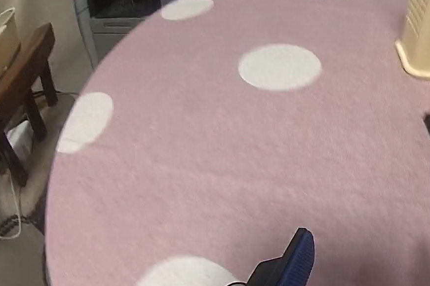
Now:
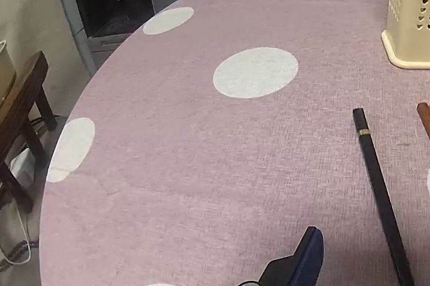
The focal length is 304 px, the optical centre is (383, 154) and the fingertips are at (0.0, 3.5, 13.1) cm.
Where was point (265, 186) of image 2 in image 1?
[296, 170]
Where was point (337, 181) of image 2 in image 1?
[362, 171]
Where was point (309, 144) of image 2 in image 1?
[335, 136]
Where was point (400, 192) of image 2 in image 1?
[417, 184]
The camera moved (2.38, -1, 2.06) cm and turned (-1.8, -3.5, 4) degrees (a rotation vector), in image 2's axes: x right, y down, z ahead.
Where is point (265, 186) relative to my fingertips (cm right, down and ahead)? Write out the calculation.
Same point in image 1: (296, 170)
Lens distortion: too large to triangulate
Estimated depth: about 15.6 cm
Right of the camera: about -6.4 cm
Down from the camera: about 1.7 cm
From the fingertips = (right, down, depth) - fingertips = (-6.4, 1.7, 15.6) - (0.0, 3.5, 13.1) = (-6.4, -1.8, 2.5) cm
Is that point where the fingertips would close? no
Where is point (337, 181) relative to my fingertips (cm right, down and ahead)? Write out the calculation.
Same point in image 1: (362, 171)
Lens distortion: small
Without the rotation = (362, 171) rotated by (1.8, 3.5, -4) degrees = (382, 162)
Disparity in x = 382 - 337 = 45 px
Pixels from centre = 382 - 383 = -1 px
Depth = (focal length * move right - pixels from centre * move ahead) / disparity = (304 * 2.38 - (-1) * 2.06) / 45 = (723.52 - (-2.06)) / 45 = 725.58 / 45 = 16.1 cm
Right of the camera = (x - centre x) * depth / focal length = (337 - 383) * 16.1 / 304 = -2.4 cm
Down from the camera = (y - centre y) * depth / focal length = (181 - 154) * 16.1 / 304 = 1.4 cm
From the fingertips = (right, down, depth) - fingertips = (-2.4, 1.4, 16.1) - (0.0, 3.5, 13.1) = (-2.4, -2.1, 3.0) cm
Is that point where the fingertips would close? no
